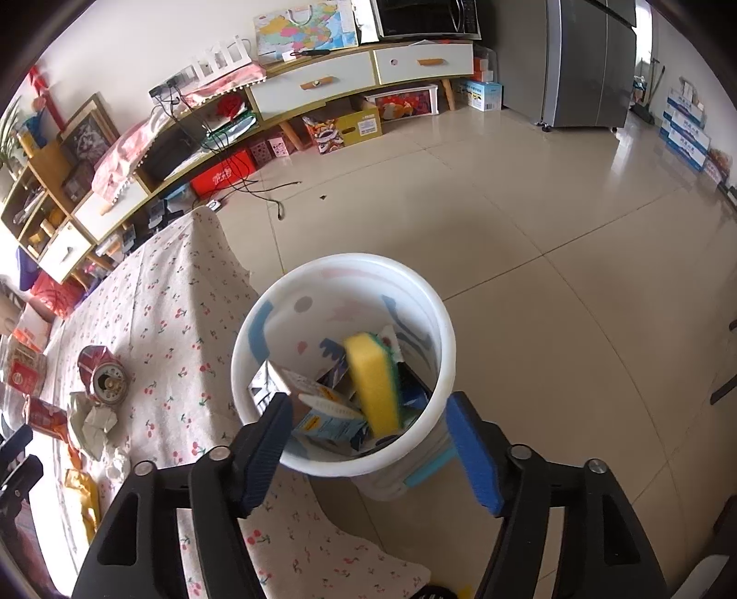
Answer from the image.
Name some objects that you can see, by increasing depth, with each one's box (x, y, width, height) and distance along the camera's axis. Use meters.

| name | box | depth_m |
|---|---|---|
| white trash bin | [231, 253, 225, 246] | 0.298 |
| yellow cardboard box | [302, 100, 80, 54] | 0.877 |
| red cardboard box | [191, 149, 66, 48] | 0.953 |

